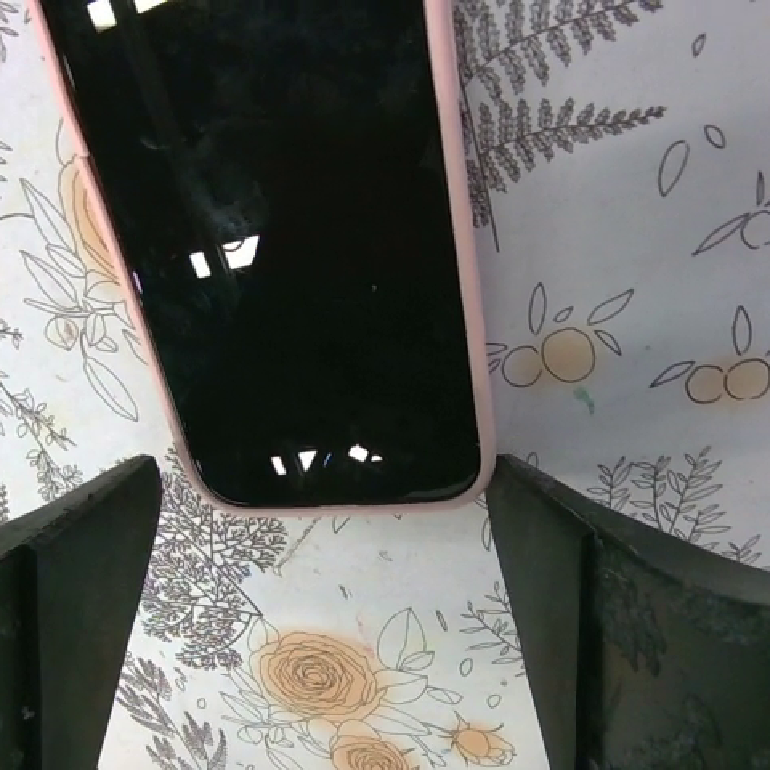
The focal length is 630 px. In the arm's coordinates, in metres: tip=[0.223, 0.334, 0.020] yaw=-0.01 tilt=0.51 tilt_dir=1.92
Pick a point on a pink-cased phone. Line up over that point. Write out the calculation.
Pink-cased phone: at (441, 63)
Spot straight below the gripper: (319, 470)
Error right in the image ≈ 0.025 m
Error up in the image ≈ 0.086 m
Image right, in the arm's axes = (cos(yaw), sin(yaw)) = (cos(-0.01), sin(-0.01)) = (1.000, -0.010)
Image up, in the arm's axes = (-sin(yaw), cos(yaw)) = (0.010, 1.000)
Move = error right · image right + error up · image up = 0.025 · (1.000, -0.010) + 0.086 · (0.010, 1.000) = (0.026, 0.086) m
Goal = tip + move = (0.223, 0.334) + (0.026, 0.086) = (0.249, 0.420) m
Length of the move = √(0.026² + 0.086²) = 0.090 m
Lined up before the move (within 0.02 m)? 0.090 ≥ 0.02, so no
